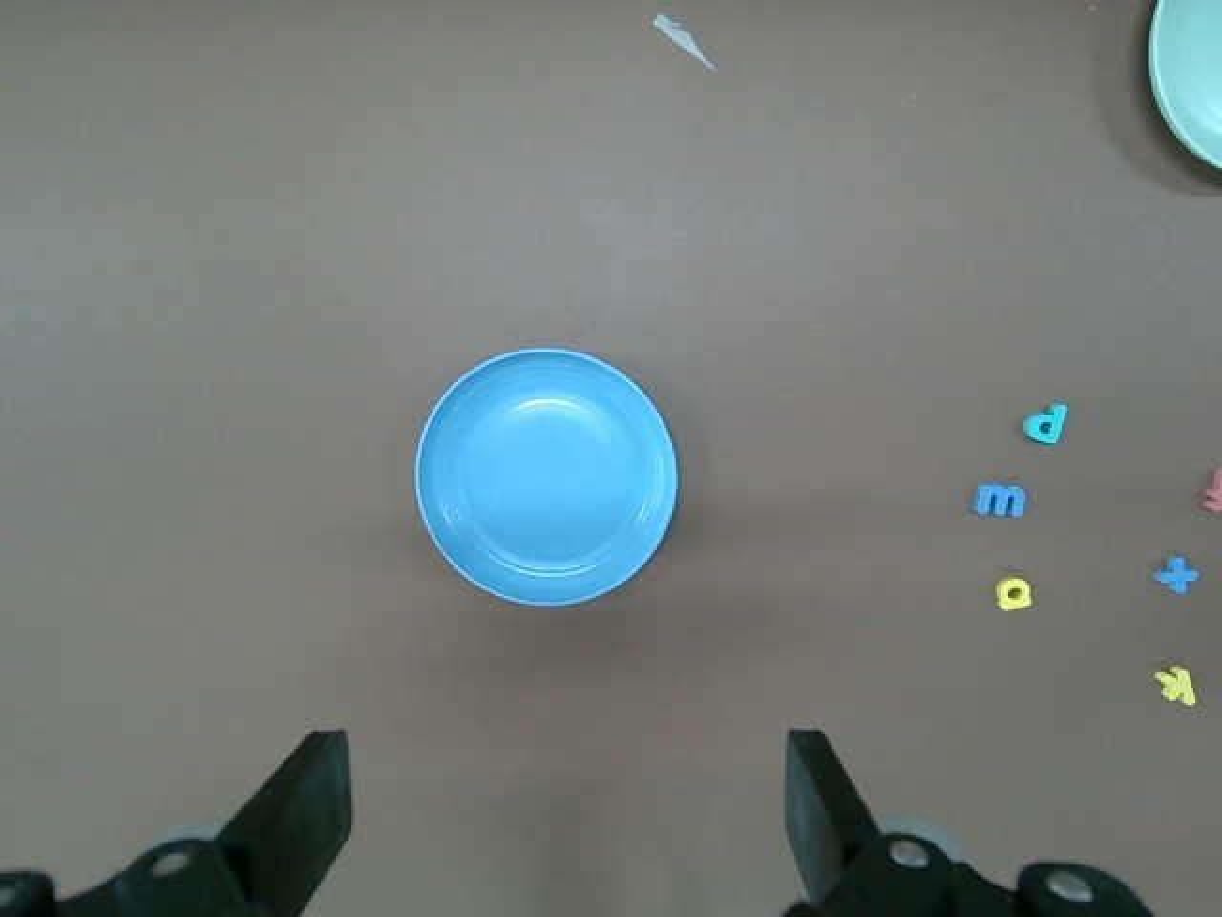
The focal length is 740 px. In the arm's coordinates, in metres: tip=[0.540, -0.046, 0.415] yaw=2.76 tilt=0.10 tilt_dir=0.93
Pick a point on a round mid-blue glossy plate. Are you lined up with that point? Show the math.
Round mid-blue glossy plate: at (545, 459)
Spot straight below the gripper: (617, 450)
Gap right in the image ~ -0.055 m
Gap up in the image ~ -0.007 m
Image right, in the arm's axes = (cos(yaw), sin(yaw)) = (cos(2.76), sin(2.76)) = (-0.928, 0.372)
Image up, in the arm's axes = (-sin(yaw), cos(yaw)) = (-0.372, -0.928)
Move = gap right * image right + gap up * image up = -0.055 * (-0.928, 0.372) + (-0.007) * (-0.372, -0.928) = (0.054, -0.014) m
Target = tip + move = (0.540, -0.046) + (0.054, -0.014) = (0.594, -0.060) m
Length of the move = sqrt(0.054**2 + (-0.014)**2) = 0.056 m
Lined up (within 0.02 m)? 0.056 >= 0.02, so no
